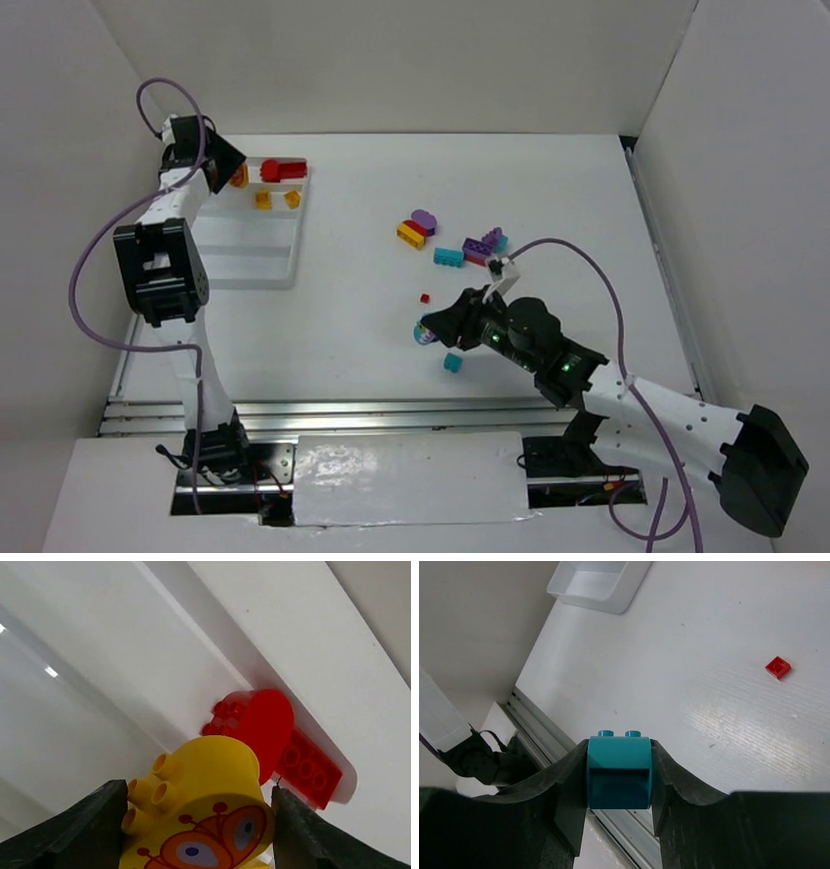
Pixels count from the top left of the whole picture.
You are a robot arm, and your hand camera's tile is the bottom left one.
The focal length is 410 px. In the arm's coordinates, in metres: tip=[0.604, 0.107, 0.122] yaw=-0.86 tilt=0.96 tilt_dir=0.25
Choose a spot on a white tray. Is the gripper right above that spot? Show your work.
White tray: pixel (38, 704)
Where the gripper would land: (197, 794)
Gap right in the image ~ -0.040 m
Gap up in the image ~ 0.035 m
Image right, in the arm's axes = (cos(yaw), sin(yaw)) = (cos(-0.86), sin(-0.86)) = (0.652, -0.758)
Image up, in the arm's axes = (-sin(yaw), cos(yaw)) = (0.758, 0.652)
Move = gap right * image right + gap up * image up = -0.040 * (0.652, -0.758) + 0.035 * (0.758, 0.652) = (0.000, 0.053) m
Target = tip + move = (0.604, 0.107) + (0.000, 0.053) = (0.604, 0.160) m
Distance to move = sqrt(0.000**2 + 0.053**2) = 0.053 m
Lined up (within 0.02 m)? 0.053 >= 0.02, so no
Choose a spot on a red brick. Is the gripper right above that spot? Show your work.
Red brick: pixel (309, 771)
Where the gripper would land: (197, 794)
Gap right in the image ~ 0.131 m
Gap up in the image ~ -0.006 m, after correcting for the viewing angle (in raw pixels, the point is above the landing spot)
Image right, in the arm's axes = (cos(yaw), sin(yaw)) = (cos(-0.86), sin(-0.86)) = (0.652, -0.758)
Image up, in the arm's axes = (-sin(yaw), cos(yaw)) = (0.758, 0.652)
Move = gap right * image right + gap up * image up = 0.131 * (0.652, -0.758) + (-0.006) * (0.758, 0.652) = (0.081, -0.103) m
Target = tip + move = (0.604, 0.107) + (0.081, -0.103) = (0.685, 0.004) m
Distance to move = sqrt(0.081**2 + (-0.103)**2) = 0.131 m
Lined up (within 0.02 m)? 0.131 >= 0.02, so no
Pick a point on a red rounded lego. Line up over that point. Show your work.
Red rounded lego: pixel (255, 720)
Where the gripper would land: (197, 794)
Gap right in the image ~ 0.074 m
Gap up in the image ~ 0.028 m
Image right, in the arm's axes = (cos(yaw), sin(yaw)) = (cos(-0.86), sin(-0.86)) = (0.652, -0.758)
Image up, in the arm's axes = (-sin(yaw), cos(yaw)) = (0.758, 0.652)
Move = gap right * image right + gap up * image up = 0.074 * (0.652, -0.758) + 0.028 * (0.758, 0.652) = (0.069, -0.038) m
Target = tip + move = (0.604, 0.107) + (0.069, -0.038) = (0.673, 0.069) m
Distance to move = sqrt(0.069**2 + (-0.038)**2) = 0.079 m
Lined up to begin with (within 0.02 m)? 0.079 >= 0.02, so no
